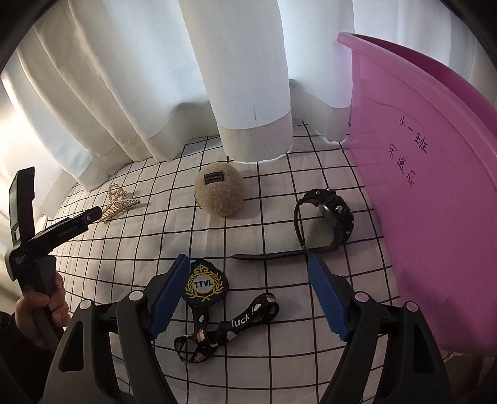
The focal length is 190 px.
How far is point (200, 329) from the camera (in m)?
0.164
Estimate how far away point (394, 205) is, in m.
0.151
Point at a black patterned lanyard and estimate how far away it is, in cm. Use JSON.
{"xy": [206, 288], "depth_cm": 19.2}
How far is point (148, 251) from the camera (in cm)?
24.3
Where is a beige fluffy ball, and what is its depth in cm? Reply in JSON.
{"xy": [220, 185], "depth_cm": 22.3}
